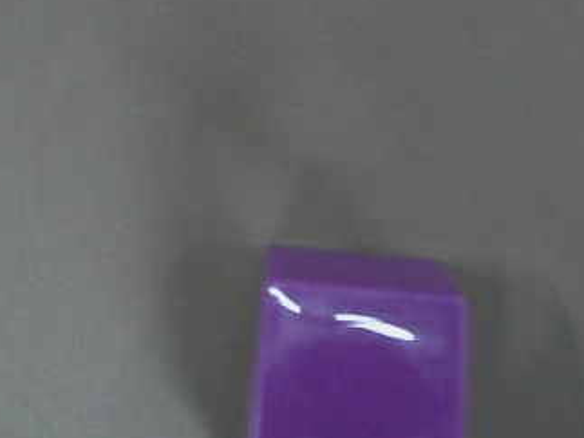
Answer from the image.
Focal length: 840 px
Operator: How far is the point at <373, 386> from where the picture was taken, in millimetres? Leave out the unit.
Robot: 126
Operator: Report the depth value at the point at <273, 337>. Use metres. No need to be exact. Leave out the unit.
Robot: 0.13
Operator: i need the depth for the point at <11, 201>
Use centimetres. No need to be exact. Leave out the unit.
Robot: 14
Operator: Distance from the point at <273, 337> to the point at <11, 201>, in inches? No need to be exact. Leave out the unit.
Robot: 2
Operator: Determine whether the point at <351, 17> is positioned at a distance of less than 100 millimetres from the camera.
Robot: No
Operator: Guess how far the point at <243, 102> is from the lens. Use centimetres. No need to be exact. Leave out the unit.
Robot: 14
